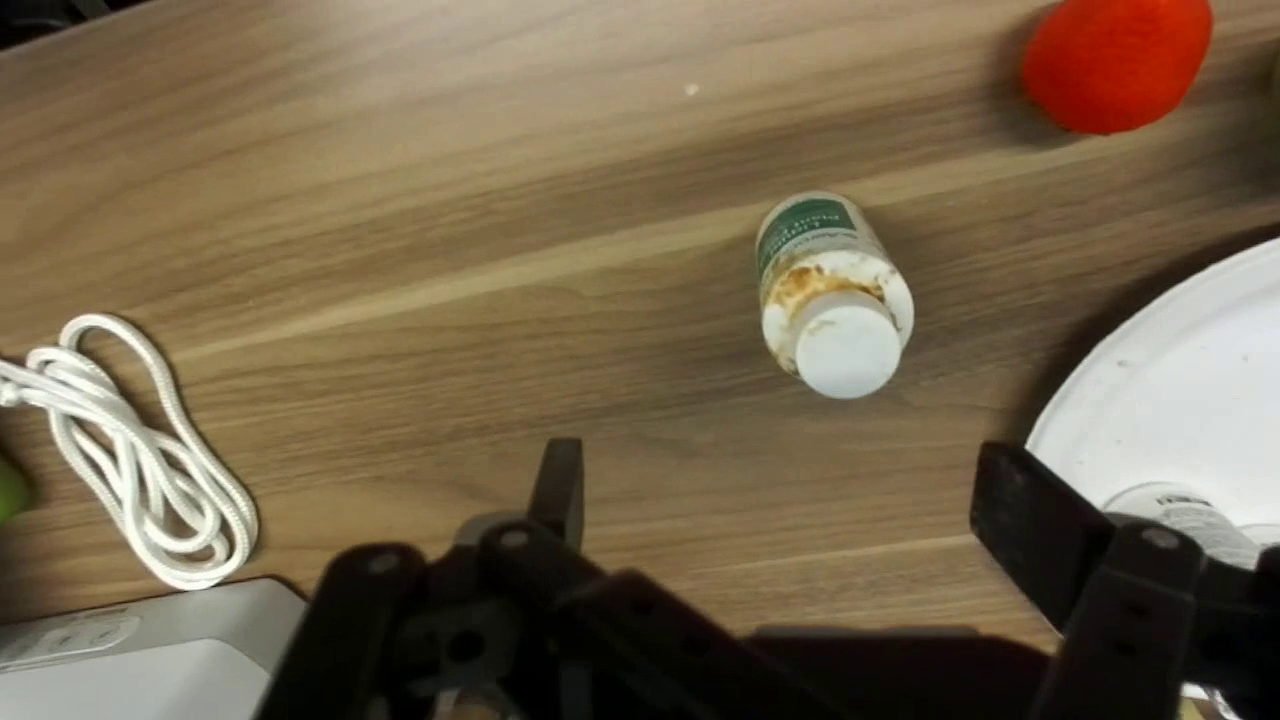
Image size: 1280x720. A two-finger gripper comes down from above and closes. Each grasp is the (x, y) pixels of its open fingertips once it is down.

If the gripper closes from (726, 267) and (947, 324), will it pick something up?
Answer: Yes

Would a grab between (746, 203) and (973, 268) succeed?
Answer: No

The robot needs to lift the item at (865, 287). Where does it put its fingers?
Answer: [[728, 335], [938, 258]]

